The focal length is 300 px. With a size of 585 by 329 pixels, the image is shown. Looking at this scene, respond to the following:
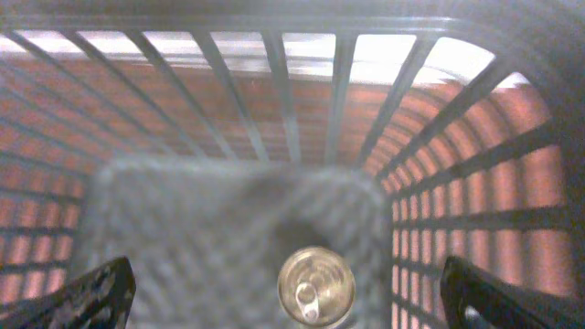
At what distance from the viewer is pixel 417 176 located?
24.3 centimetres

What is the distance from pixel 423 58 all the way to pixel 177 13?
119 mm

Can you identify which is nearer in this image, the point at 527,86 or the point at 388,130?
the point at 527,86

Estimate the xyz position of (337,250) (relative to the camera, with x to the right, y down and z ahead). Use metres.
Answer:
(0.052, 0.096, 0.325)

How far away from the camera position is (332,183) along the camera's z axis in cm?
34.2

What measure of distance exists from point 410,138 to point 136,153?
30.4 cm

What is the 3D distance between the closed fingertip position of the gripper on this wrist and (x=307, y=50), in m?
0.109

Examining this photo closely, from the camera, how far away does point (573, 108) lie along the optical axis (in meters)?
0.113

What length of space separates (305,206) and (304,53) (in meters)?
0.214

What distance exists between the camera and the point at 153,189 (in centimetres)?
35.6

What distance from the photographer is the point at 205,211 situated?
347 mm

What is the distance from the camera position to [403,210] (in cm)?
28.1

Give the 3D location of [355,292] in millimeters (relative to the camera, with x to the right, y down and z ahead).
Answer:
(63, 124, 284)

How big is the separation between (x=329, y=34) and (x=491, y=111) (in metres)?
0.090

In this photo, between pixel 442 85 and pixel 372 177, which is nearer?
pixel 442 85

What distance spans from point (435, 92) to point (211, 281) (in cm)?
29.0

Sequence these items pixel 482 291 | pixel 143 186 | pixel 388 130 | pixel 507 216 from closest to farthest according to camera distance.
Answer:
pixel 482 291
pixel 507 216
pixel 388 130
pixel 143 186

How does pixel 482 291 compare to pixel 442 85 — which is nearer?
pixel 482 291

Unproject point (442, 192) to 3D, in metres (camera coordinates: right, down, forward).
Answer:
(0.108, 0.020, 0.209)

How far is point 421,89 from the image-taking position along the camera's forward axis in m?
0.167

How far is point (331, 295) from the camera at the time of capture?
281mm

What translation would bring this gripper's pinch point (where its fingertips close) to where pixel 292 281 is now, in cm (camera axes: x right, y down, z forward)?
(0.3, 8.0, 19.3)

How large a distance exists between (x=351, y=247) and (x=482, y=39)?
0.806 ft

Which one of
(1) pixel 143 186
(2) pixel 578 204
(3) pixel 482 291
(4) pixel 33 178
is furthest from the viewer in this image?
(1) pixel 143 186

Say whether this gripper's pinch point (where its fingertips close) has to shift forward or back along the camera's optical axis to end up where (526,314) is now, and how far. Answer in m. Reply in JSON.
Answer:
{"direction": "back", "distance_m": 0.035}

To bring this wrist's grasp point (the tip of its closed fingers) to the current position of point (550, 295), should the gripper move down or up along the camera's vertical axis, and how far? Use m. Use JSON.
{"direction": "down", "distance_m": 0.018}

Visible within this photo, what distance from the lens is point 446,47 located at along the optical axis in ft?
0.447
